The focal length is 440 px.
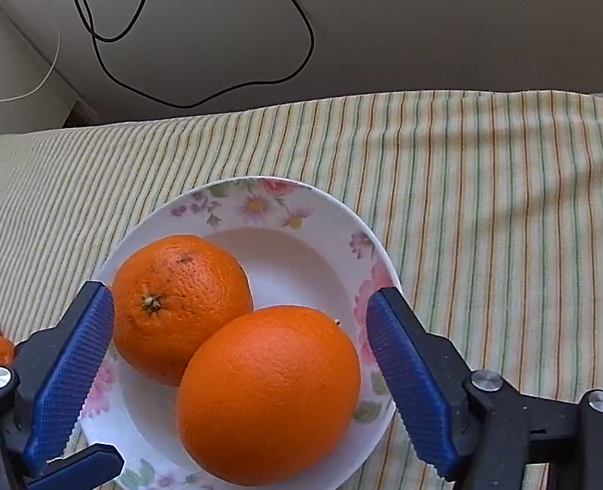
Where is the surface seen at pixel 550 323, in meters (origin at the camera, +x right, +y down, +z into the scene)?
(0.116, 0.040, 0.178)

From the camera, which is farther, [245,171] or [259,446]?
[245,171]

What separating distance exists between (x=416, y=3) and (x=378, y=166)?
239 mm

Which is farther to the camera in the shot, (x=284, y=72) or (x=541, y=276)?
(x=284, y=72)

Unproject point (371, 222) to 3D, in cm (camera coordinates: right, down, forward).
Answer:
(3.7, -1.1, 23.1)

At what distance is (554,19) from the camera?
342 millimetres

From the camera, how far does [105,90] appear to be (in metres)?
0.589

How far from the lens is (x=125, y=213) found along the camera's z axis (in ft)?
0.974

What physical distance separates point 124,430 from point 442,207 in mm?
200

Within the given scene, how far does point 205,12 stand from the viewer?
426 mm

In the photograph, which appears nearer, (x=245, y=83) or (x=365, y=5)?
(x=365, y=5)

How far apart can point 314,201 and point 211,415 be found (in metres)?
0.114

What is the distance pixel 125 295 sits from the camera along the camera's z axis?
7.29 inches

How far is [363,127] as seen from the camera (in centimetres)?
25.9

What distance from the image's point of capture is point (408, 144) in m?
0.241

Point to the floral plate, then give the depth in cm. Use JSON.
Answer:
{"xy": [365, 447], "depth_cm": 15.6}

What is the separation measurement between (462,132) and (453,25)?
0.756ft

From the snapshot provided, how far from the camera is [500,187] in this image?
0.210 meters
